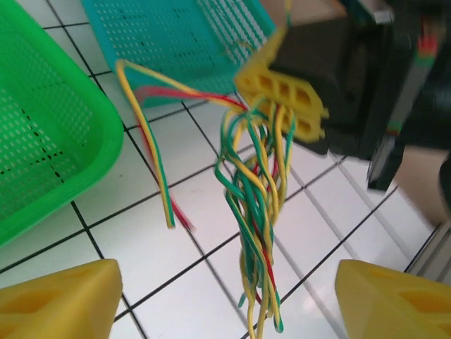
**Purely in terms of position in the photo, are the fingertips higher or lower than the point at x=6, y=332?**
higher

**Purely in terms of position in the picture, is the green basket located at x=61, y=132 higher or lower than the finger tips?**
higher

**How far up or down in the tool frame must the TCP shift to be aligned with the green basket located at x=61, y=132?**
down 3.6 cm

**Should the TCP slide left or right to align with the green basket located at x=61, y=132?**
left

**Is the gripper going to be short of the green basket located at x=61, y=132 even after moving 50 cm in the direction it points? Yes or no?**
no

